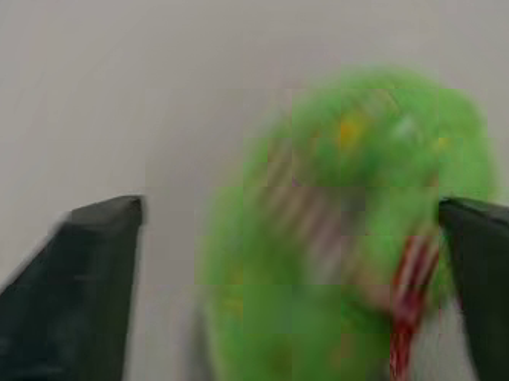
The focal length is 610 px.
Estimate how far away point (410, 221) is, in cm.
11.6
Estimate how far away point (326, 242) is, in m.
0.12
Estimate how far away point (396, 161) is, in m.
0.12
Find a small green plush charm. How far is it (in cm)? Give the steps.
Location: (323, 222)
Endpoints: (216, 378), (457, 94)
Apparent size = √((457 - 216)² + (378 - 94)²) = 372 px
Real size ≈ 7.8 cm
Distance = focal length × real size / apparent size = 610 × 7.8 / 372 = 12.8 cm
